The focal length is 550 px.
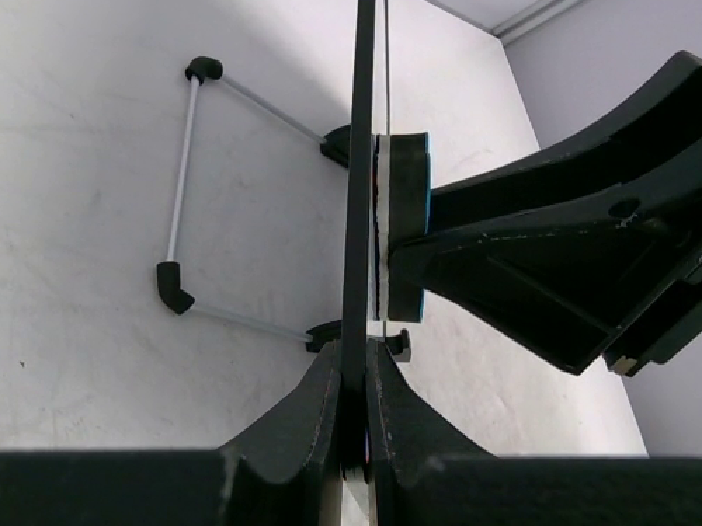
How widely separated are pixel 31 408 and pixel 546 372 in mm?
511

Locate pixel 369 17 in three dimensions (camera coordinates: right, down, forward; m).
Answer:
(0.006, -0.077, 0.175)

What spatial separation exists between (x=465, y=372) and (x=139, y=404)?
0.953ft

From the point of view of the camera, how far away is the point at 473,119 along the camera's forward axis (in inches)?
25.77

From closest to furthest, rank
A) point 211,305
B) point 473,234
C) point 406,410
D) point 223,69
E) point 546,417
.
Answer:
1. point 406,410
2. point 473,234
3. point 211,305
4. point 223,69
5. point 546,417

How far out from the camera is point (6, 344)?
7.96 inches

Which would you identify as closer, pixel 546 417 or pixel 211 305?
pixel 211 305

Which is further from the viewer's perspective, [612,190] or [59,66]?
[59,66]

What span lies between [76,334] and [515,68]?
815 millimetres

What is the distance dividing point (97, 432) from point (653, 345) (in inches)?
8.31

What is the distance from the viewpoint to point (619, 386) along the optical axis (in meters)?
0.775

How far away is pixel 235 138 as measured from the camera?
329mm

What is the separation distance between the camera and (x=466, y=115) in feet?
2.110

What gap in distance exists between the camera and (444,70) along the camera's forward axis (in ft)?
2.072

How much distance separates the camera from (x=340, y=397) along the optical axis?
0.346 feet

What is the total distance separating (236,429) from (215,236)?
3.96 inches

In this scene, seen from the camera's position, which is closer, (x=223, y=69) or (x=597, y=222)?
(x=597, y=222)

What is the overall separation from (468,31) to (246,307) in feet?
1.956

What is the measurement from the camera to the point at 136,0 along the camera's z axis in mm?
306

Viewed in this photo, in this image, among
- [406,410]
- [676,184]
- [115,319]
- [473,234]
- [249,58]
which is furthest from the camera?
[249,58]

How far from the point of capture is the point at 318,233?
359 millimetres

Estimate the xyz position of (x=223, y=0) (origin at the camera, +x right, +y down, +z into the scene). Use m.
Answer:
(-0.082, -0.168, 0.362)

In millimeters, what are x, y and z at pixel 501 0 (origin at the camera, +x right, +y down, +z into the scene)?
(213, -369, 787)
